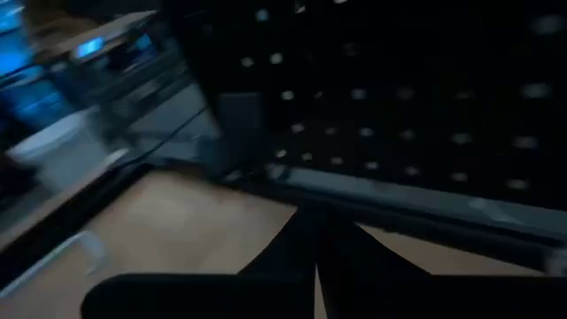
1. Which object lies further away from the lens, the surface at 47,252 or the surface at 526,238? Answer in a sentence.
As for the surface at 47,252 and the surface at 526,238, the farther away is the surface at 47,252.
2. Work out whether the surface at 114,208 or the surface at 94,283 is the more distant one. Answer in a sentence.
Between the surface at 114,208 and the surface at 94,283, the more distant from the lens is the surface at 114,208.
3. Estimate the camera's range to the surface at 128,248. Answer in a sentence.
The surface at 128,248 lies at roughly 34.9 cm from the camera.
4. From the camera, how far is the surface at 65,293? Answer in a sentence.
Measured from the camera, the surface at 65,293 is 32.2 cm away.
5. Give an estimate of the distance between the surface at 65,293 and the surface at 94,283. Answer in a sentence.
The distance from the surface at 65,293 to the surface at 94,283 is 3.7 cm.
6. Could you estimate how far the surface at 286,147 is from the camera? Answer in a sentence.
The surface at 286,147 has a depth from the camera of 28.6 cm.
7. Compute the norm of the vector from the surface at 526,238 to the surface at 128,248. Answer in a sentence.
The estimated distance from the surface at 128,248 to the surface at 526,238 is 39.0 cm.
